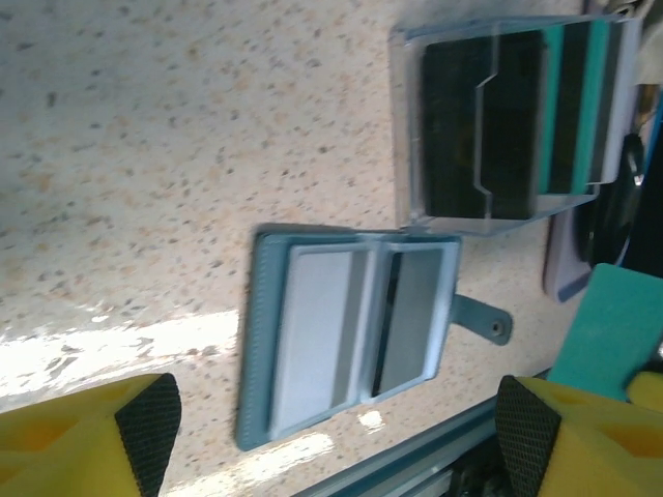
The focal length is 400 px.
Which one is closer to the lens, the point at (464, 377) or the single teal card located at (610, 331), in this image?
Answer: single teal card located at (610, 331)
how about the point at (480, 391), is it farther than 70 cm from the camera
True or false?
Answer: false
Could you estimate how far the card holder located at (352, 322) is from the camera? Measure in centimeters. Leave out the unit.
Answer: 21.0
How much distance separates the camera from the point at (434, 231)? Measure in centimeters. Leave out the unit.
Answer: 24.1
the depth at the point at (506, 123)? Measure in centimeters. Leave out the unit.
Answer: 19.4
